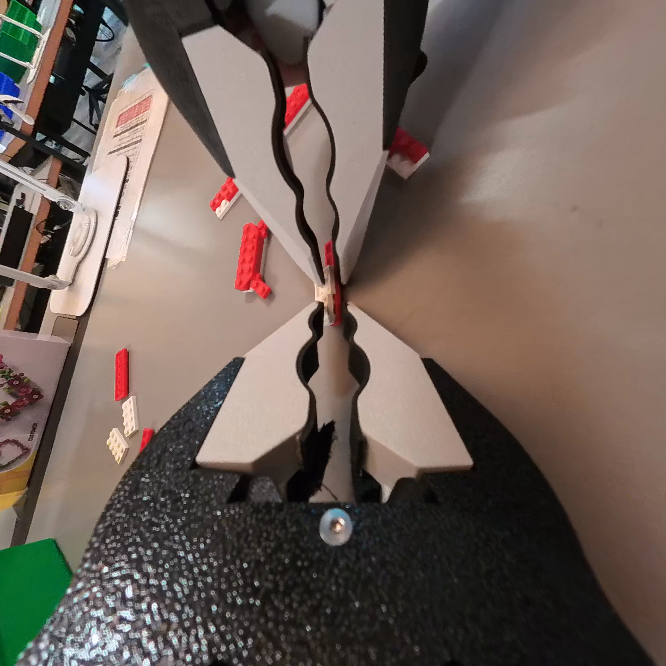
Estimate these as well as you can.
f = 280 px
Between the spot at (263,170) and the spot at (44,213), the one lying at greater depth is the spot at (44,213).
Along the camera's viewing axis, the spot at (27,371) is 337 mm out.
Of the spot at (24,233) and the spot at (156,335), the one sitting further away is the spot at (24,233).
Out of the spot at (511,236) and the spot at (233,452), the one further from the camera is the spot at (511,236).
